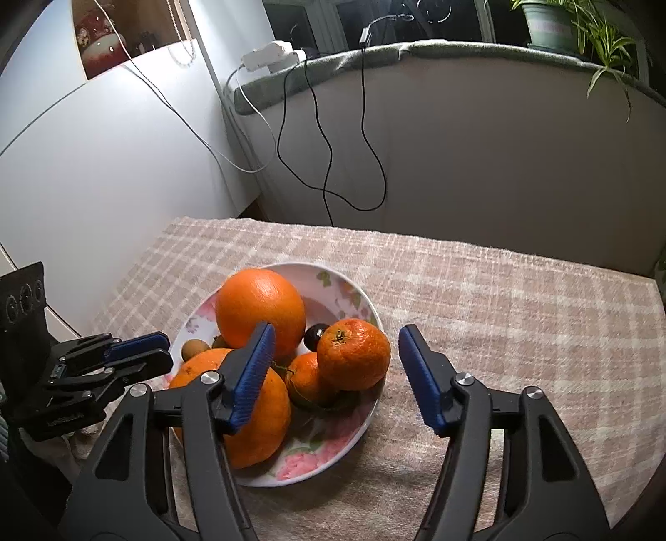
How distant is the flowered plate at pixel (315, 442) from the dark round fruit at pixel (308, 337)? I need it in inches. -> 2.9 inches
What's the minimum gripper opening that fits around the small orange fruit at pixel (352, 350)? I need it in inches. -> 1.5 inches
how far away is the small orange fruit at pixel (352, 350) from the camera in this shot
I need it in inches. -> 4.6 inches
